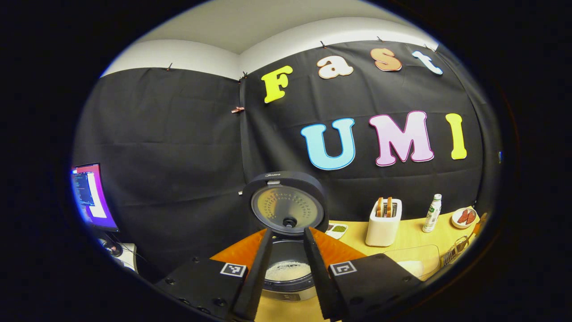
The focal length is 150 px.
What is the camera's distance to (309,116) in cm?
84.8

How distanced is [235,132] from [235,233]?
907 millimetres

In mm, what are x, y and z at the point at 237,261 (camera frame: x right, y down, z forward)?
(-35, 80, 74)

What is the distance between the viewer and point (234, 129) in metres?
1.089

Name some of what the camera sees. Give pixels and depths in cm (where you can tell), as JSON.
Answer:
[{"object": "rice cooker", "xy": [288, 250], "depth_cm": 41.9}, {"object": "desk", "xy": [402, 241]}]

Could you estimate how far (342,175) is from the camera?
76.8 cm

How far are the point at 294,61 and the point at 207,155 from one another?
3.419 ft

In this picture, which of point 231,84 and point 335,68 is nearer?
point 335,68

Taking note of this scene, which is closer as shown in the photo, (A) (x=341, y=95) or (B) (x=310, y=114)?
(A) (x=341, y=95)

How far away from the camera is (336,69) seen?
0.703 metres

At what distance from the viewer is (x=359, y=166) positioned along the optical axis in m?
0.712

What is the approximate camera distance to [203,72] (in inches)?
32.75

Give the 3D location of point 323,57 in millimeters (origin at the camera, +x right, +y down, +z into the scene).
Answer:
(271, -861, 734)

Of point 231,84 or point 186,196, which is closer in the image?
point 186,196

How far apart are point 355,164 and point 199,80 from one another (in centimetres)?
132.4

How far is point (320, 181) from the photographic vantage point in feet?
2.755

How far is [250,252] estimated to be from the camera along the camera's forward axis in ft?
0.298

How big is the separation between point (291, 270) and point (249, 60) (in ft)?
6.220
